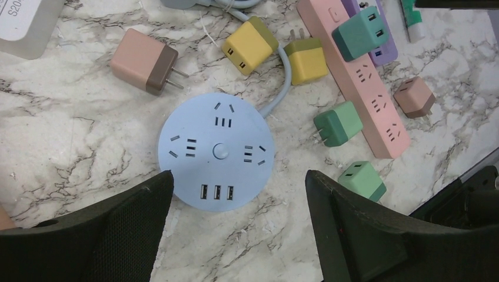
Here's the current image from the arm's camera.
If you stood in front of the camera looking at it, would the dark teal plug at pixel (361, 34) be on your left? yes
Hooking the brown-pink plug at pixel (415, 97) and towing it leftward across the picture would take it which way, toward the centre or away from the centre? toward the centre
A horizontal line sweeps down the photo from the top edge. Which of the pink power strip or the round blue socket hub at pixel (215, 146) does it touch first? the pink power strip
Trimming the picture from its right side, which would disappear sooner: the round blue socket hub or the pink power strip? the pink power strip
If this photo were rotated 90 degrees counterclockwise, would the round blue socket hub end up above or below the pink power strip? below
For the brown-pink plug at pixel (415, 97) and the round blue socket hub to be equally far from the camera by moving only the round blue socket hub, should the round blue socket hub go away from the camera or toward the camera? away from the camera
